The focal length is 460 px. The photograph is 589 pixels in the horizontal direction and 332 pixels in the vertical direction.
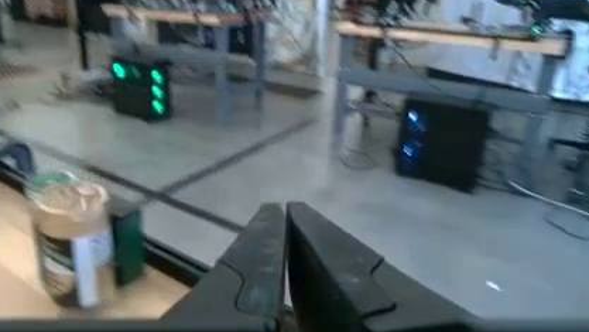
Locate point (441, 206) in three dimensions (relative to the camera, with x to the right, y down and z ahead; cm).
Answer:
(77.4, 21.6, 258.6)

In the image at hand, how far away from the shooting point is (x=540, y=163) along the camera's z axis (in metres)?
3.24

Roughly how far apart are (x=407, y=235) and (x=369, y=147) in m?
1.15

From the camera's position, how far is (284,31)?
444.7cm

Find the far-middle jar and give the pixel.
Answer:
(75, 240)

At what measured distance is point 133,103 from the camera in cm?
345.9

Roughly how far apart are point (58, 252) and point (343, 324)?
36.6cm

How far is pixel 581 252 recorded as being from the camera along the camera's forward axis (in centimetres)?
230.5

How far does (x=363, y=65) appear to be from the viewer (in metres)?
3.46

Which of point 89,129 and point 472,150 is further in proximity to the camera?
point 89,129

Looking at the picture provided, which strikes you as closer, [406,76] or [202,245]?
[202,245]

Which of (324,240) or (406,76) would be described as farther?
(406,76)

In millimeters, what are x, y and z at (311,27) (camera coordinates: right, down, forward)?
(151, -1323, 4399)

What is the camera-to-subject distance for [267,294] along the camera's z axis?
0.211 feet

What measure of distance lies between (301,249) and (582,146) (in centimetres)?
357.7

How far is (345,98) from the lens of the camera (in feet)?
10.69

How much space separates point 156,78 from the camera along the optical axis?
3320 millimetres

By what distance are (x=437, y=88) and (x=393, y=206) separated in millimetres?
869
